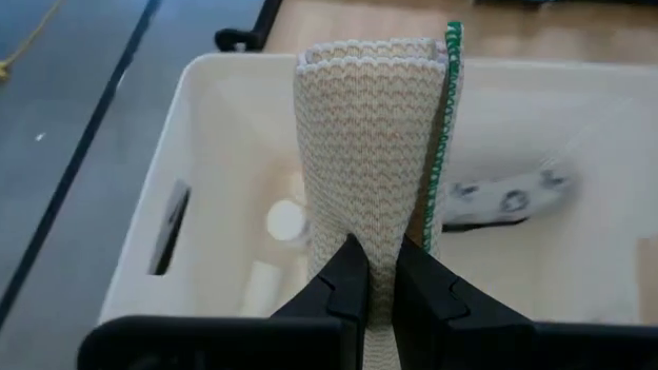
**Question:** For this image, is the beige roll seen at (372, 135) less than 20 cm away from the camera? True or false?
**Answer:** true

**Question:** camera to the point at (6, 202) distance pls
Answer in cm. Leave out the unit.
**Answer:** 150.7

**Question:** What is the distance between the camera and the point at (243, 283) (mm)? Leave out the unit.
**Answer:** 406

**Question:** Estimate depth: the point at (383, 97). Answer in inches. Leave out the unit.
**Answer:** 3.2

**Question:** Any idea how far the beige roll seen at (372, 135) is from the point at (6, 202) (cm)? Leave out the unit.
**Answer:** 202.4

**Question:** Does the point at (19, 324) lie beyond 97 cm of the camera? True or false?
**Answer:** true

